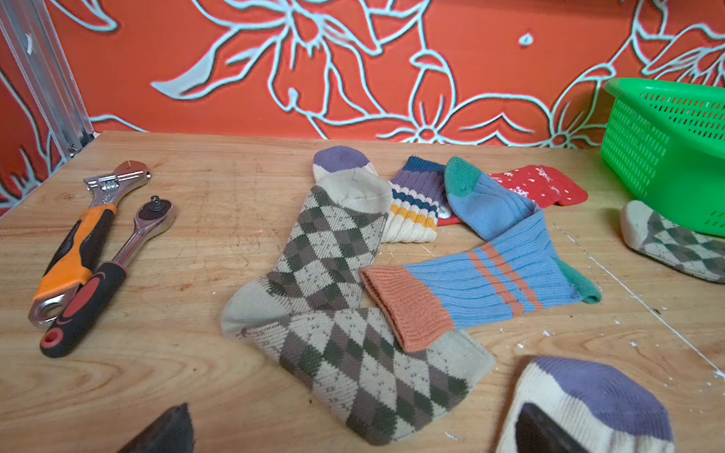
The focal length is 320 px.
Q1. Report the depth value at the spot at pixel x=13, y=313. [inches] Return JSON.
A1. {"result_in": 8.0}

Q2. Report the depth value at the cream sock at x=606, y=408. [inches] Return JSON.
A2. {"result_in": 7.6}

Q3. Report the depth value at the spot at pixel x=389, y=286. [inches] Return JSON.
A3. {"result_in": 9.7}

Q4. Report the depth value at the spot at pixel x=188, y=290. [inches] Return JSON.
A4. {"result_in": 9.3}

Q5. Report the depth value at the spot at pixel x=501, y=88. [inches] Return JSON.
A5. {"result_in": 19.4}

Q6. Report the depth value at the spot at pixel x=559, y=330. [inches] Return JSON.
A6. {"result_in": 9.7}

